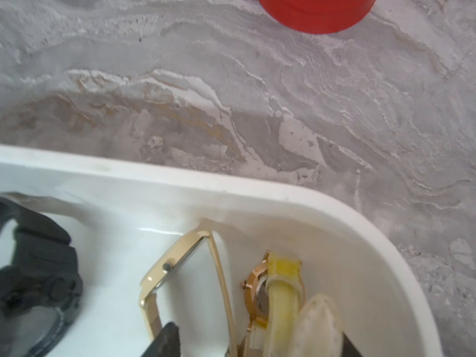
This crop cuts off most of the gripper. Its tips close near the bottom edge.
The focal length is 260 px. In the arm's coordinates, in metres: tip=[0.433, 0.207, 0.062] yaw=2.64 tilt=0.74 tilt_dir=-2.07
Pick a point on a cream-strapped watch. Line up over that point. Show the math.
Cream-strapped watch: at (297, 341)
Where the gripper would land: (254, 320)
Error right in the image ≈ 0.011 m
Error up in the image ≈ 0.006 m (measured in the arm's xy plane; from this camera angle, the point appears below the landing spot)
Image right, in the arm's axes = (cos(yaw), sin(yaw)) = (cos(2.64), sin(2.64)) = (-0.877, 0.481)
Image up, in the arm's axes = (-sin(yaw), cos(yaw)) = (-0.481, -0.877)
Move = error right * image right + error up * image up = 0.011 * (-0.877, 0.481) + 0.006 * (-0.481, -0.877) = (-0.013, 0.000) m
New position = tip + move = (0.433, 0.207) + (-0.013, 0.000) = (0.420, 0.207) m
Distance to move = sqrt((-0.013)^2 + 0.000^2) = 0.013 m
Lined up before the move (within 0.02 m)? 0.013 < 0.02, so yes
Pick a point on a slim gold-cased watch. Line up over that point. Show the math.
Slim gold-cased watch: at (177, 253)
Where the gripper would land: (254, 320)
Error right in the image ≈ -0.037 m
Error up in the image ≈ 0.030 m
Image right, in the arm's axes = (cos(yaw), sin(yaw)) = (cos(2.64), sin(2.64)) = (-0.877, 0.481)
Image up, in the arm's axes = (-sin(yaw), cos(yaw)) = (-0.481, -0.877)
Move = error right * image right + error up * image up = -0.037 * (-0.877, 0.481) + 0.030 * (-0.481, -0.877) = (0.018, -0.044) m
New position = tip + move = (0.433, 0.207) + (0.018, -0.044) = (0.451, 0.163) m
Distance to move = sqrt(0.018^2 + (-0.044)^2) = 0.048 m
Lined up before the move (within 0.02 m)? 0.048 >= 0.02, so no
